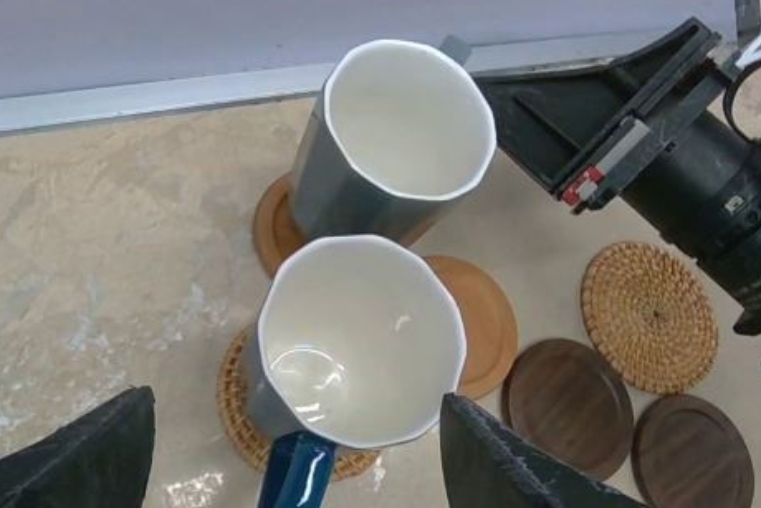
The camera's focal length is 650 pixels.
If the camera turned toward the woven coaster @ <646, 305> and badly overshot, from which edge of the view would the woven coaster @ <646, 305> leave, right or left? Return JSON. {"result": "left"}
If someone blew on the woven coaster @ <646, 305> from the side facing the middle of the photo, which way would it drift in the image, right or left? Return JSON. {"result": "right"}
